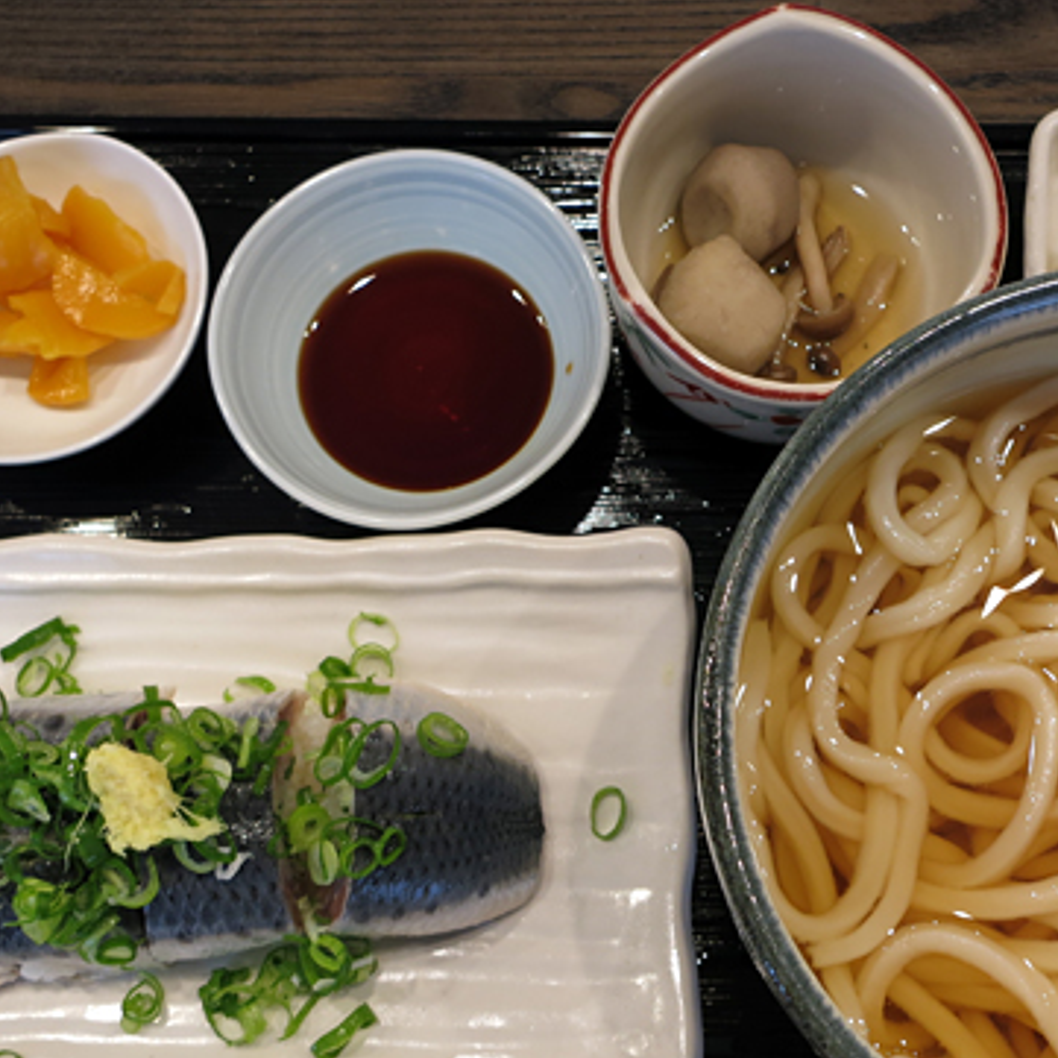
**Planning a pinch grasp on the small white bowl at (x=816, y=127): how wide is it? [cm] Use a full sentence.**
A grasp on the small white bowl at (x=816, y=127) requires a jaw opening of about 8.7 centimeters.

**what is distance of the small white bowl at (x=816, y=127) to the camera
[cm] Use a full sentence.**
Seen from the camera, the small white bowl at (x=816, y=127) lies at a depth of 29.5 centimeters.

